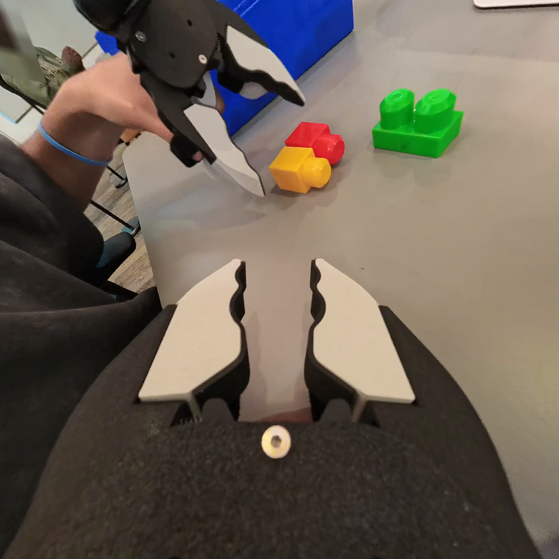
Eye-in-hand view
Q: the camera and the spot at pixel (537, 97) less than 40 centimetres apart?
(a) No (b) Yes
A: b
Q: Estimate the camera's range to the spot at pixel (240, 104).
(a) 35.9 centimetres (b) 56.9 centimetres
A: a
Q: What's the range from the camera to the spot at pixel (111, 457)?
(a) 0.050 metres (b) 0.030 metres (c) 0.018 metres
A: a
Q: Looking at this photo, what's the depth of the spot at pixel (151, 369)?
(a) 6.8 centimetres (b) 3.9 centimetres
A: a
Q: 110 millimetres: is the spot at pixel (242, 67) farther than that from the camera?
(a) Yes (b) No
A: a
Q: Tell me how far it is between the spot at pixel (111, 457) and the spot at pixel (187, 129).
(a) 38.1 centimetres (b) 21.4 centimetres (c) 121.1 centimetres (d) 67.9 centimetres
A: b
